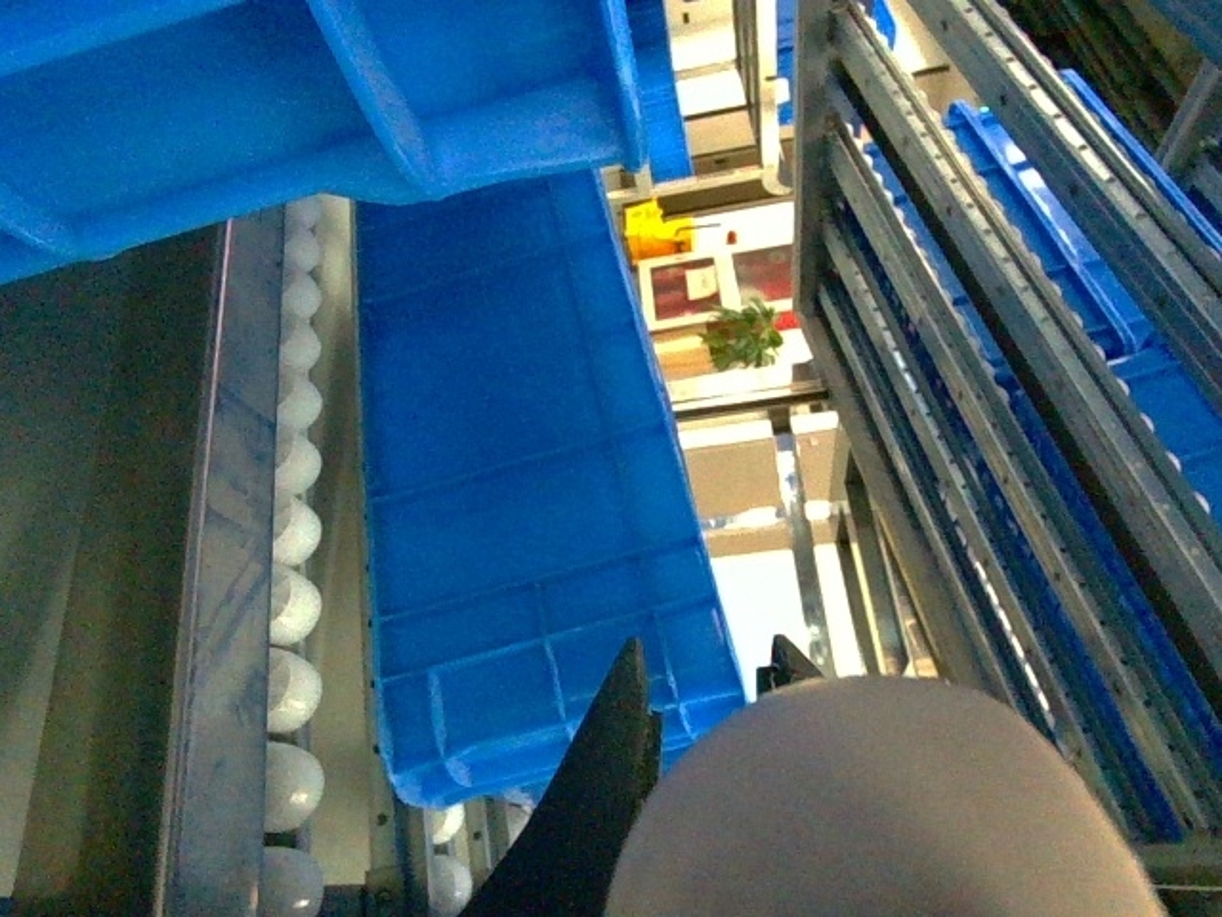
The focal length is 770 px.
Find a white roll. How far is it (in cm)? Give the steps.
Location: (294, 682)
Edge pixels: (293, 731), (296, 657)
Span in the image = √((296 − 293)² + (731 − 657)²) = 74 px
Real span ≈ 3.1 cm
Depth = focal length × real span ÷ span in the image = 770 × 3.1 ÷ 74 = 32.3 cm
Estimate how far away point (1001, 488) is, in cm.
79.3
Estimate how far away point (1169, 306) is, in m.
0.52
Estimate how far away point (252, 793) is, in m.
0.23
